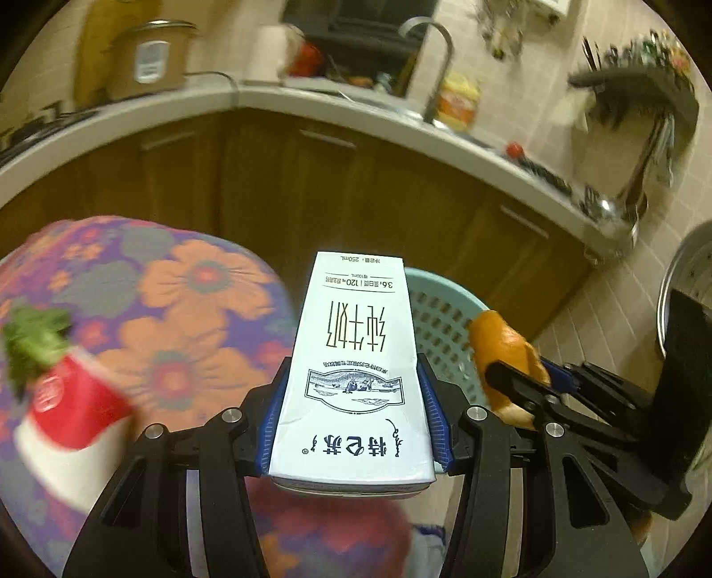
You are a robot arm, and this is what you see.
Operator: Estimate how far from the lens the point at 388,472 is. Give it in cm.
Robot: That's 7.2 cm.
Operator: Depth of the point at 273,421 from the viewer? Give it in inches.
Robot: 3.2 in.
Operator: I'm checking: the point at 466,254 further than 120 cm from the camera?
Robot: no
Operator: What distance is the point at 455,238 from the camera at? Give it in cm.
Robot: 62.3 cm.
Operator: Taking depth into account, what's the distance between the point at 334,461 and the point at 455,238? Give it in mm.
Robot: Around 630 mm, point to point.
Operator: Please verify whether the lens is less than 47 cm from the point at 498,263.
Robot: no
